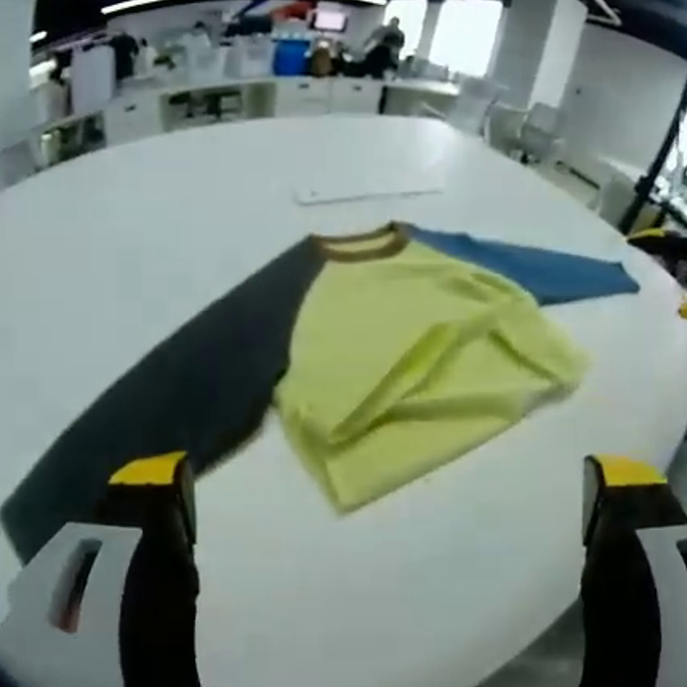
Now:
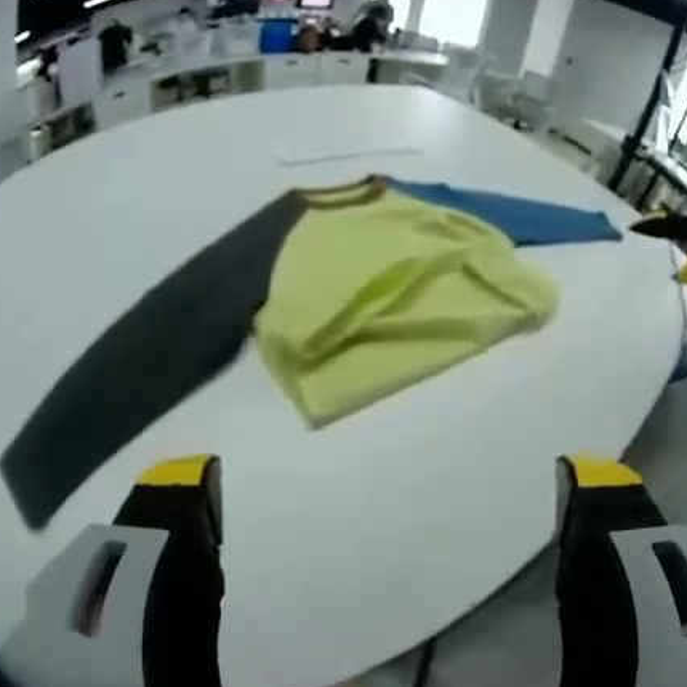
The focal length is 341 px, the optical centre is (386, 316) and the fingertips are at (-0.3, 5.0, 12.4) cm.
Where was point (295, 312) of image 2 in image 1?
[321, 388]
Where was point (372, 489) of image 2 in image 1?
[402, 573]
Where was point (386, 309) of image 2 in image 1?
[416, 386]
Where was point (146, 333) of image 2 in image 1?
[158, 396]
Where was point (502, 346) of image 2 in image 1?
[530, 419]
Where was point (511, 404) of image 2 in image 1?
[539, 480]
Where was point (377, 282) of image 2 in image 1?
[406, 354]
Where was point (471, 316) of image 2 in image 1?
[501, 390]
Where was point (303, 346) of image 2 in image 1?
[331, 431]
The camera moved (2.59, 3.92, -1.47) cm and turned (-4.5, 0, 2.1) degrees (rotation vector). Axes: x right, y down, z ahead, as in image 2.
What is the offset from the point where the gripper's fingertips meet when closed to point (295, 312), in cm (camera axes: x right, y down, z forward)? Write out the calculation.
Match in image 1: (321, 388)
Lens distortion: small
With the camera's turn undone = (321, 388) rotated by (4.5, 0, -2.1) degrees = (324, 363)
Disparity in y = 363 - 312 = 51 px
Pixels from centre = 363 - 316 = 47 px
Depth = (focal length * move down - pixels from centre * move ahead) / disparity = (341 * 3.92 - 47 * (-1.47)) / 51 = (1336.72 - (-69.09)) / 51 = 1405.81 / 51 = 27.6 cm
Right of the camera ≈ -7.6 cm
Down from the camera ≈ -0.3 cm
Offset = (right, down, depth) - fingertips = (-7.6, -0.3, 27.6) - (-0.3, 5.0, 12.4) = (-7.3, -5.3, 15.2) cm
Is that point where the fingertips would close? no
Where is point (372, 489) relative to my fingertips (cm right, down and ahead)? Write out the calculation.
Match in image 1: (402, 573)
Lens distortion: too large to triangulate
Estimated depth ≈ 20.1 cm
Right of the camera ≈ -0.9 cm
Down from the camera ≈ 11.2 cm
Offset = (right, down, depth) - fingertips = (-0.9, 11.2, 20.1) - (-0.3, 5.0, 12.4) = (-0.6, 6.2, 7.7) cm
Is that point where the fingertips would close? no
